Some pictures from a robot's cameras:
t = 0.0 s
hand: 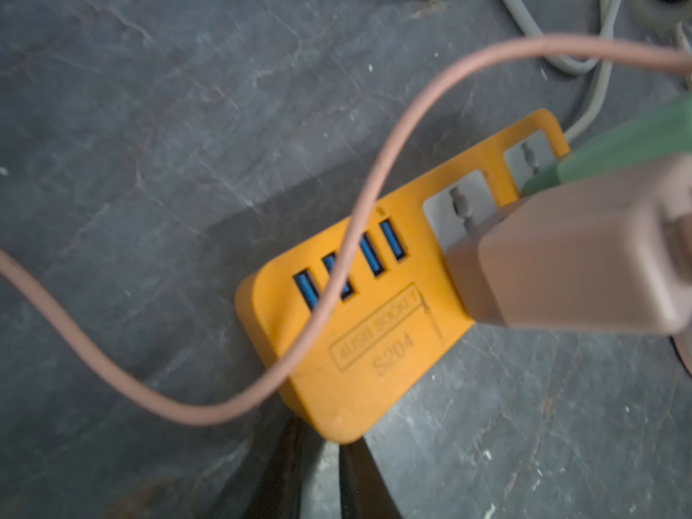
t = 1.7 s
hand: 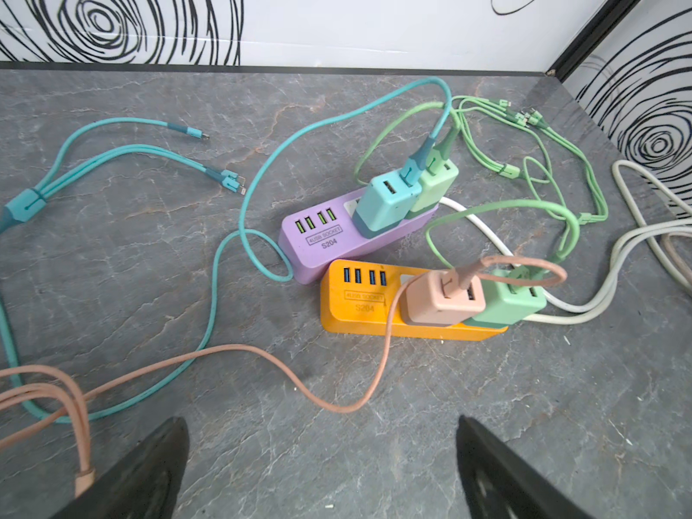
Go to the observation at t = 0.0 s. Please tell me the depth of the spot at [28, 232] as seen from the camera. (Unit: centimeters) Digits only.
7.1
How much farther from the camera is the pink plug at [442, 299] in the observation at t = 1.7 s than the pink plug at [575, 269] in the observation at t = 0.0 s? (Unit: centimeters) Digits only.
12.6
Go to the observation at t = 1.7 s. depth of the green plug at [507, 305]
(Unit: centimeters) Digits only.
21.2
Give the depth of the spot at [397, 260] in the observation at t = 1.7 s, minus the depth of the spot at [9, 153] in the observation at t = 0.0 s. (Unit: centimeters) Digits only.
22.0
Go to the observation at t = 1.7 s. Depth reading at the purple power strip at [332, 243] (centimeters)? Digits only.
24.1
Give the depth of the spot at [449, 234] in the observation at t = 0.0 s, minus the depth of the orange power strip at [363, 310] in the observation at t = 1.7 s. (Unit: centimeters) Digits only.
-12.5
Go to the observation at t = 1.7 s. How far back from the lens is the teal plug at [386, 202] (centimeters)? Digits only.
21.6
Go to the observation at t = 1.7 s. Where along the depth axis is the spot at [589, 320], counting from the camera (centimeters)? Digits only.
33.3
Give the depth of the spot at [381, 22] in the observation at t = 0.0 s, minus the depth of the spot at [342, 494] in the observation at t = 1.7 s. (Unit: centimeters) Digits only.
-5.0
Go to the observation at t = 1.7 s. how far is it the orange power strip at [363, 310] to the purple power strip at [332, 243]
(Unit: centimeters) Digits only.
5.7
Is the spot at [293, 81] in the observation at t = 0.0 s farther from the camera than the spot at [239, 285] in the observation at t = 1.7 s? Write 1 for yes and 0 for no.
0
